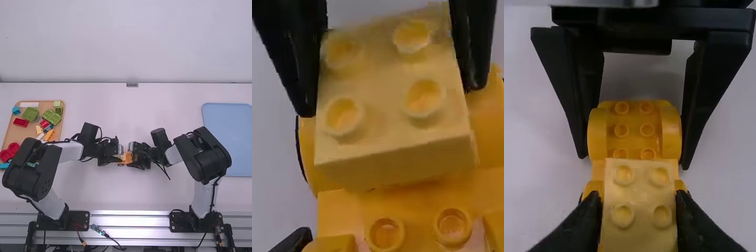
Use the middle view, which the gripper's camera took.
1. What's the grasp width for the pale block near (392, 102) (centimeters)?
3.1 cm
